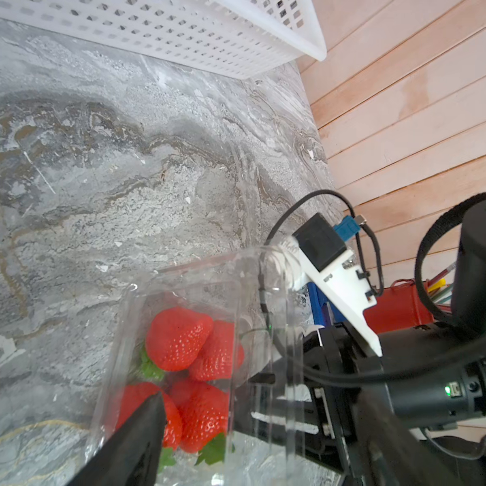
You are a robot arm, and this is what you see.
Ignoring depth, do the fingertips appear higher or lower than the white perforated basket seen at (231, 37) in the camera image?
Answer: lower
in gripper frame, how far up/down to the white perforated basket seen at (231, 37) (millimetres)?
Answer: up by 136
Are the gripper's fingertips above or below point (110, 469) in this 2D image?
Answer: above
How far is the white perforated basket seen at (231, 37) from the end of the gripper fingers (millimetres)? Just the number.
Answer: 275
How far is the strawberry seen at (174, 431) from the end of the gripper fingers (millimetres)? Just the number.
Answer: 92
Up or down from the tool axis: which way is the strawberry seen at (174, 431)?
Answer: down
